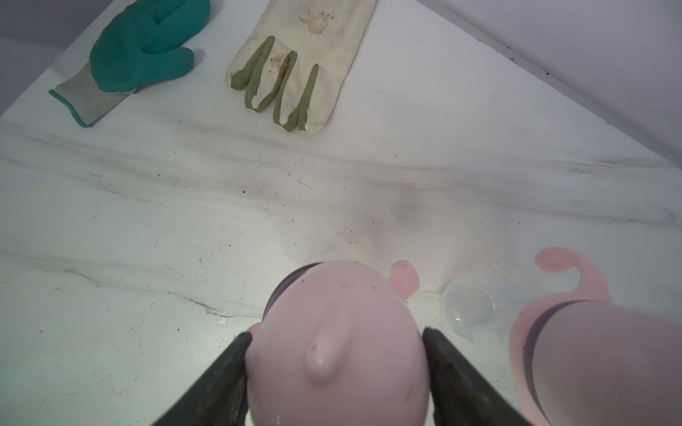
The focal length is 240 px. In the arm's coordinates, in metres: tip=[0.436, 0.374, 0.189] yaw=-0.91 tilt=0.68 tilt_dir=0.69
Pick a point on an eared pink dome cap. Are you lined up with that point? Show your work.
Eared pink dome cap: pixel (336, 323)
Spot straight below the gripper: (338, 344)
Offset right in the picture ~ 0.000 m
Offset up in the picture ~ 0.011 m
Picture right, in the arm's axes = (cos(yaw), sin(yaw)) = (cos(-0.91), sin(-0.91)) = (0.614, -0.790)
Picture up, in the arm's axes = (-sin(yaw), cos(yaw)) = (0.790, 0.614)
Move = offset right * picture right + offset up * picture up = 0.000 * (0.614, -0.790) + 0.011 * (0.790, 0.614) = (0.009, 0.007) m
Target = tip + move = (0.436, 0.374) + (0.009, 0.007) = (0.445, 0.381) m
Length of the move = sqrt(0.009**2 + 0.007**2) = 0.011 m
Lined up (within 0.02 m)? 0.011 < 0.02, so yes
